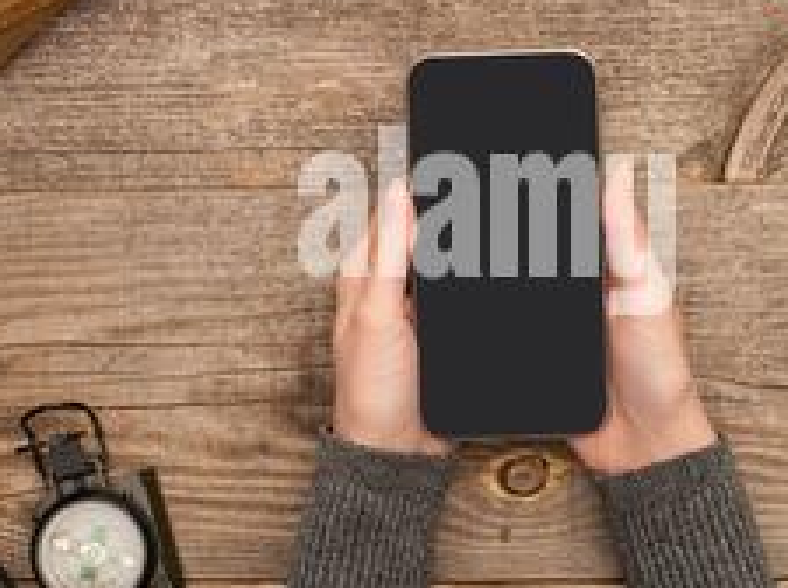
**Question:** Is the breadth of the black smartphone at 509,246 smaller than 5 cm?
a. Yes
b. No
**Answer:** b

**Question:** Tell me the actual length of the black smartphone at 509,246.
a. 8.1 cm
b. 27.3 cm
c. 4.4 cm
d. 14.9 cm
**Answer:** d

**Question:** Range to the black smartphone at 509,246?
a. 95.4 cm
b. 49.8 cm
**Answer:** a

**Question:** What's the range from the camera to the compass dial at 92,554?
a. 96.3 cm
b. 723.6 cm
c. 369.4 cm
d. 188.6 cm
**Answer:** a

